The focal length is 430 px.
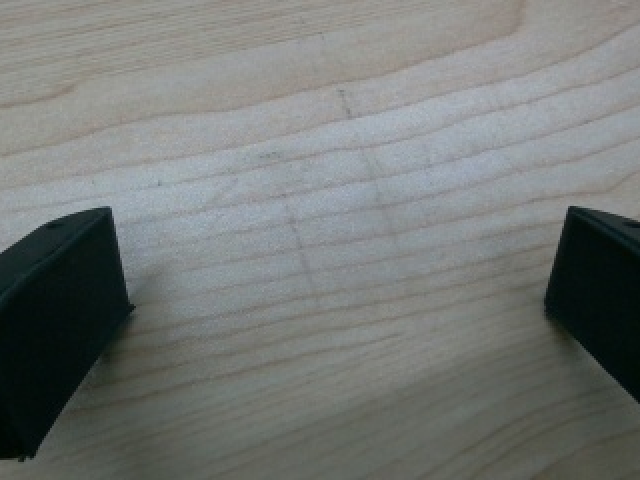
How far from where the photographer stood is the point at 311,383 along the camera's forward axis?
0.12 meters

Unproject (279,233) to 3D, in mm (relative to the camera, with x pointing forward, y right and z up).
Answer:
(127, -12, 2)

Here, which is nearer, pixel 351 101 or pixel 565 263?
pixel 565 263

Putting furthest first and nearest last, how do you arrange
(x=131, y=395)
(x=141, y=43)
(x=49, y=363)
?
(x=141, y=43) > (x=131, y=395) > (x=49, y=363)

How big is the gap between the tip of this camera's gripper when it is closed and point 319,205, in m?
0.03

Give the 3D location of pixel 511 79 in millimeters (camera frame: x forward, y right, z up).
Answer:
(144, 63, 53)

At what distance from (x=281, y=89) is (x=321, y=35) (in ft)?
0.08

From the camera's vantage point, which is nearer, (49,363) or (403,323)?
(49,363)

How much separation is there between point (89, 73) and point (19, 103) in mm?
23

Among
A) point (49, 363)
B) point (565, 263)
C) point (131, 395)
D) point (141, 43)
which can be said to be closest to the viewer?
point (49, 363)

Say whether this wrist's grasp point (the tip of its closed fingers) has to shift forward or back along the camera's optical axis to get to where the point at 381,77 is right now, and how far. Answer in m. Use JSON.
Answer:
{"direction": "forward", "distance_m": 0.029}

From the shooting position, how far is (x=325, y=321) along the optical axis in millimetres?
123

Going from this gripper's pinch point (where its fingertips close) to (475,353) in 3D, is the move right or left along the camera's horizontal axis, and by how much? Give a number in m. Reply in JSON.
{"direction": "right", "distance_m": 0.036}

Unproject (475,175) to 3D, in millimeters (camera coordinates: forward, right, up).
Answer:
(135, 48, 20)

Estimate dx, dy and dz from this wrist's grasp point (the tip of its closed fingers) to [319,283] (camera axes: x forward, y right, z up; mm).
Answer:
(12, -8, -6)

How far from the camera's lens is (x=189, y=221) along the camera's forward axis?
0.416 ft

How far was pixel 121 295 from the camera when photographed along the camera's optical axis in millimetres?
96

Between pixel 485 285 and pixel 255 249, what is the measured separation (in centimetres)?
6.8

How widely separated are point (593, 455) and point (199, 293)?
11.7 centimetres

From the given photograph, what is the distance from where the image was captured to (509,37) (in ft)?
0.48

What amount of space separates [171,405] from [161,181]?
6.4 cm

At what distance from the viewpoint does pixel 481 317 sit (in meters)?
0.12

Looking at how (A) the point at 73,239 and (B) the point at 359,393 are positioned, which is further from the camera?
(B) the point at 359,393

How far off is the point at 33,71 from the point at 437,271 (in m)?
0.14

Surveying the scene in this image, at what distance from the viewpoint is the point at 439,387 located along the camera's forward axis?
120mm

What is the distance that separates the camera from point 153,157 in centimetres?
13.1

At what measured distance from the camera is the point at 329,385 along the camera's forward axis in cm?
11.9
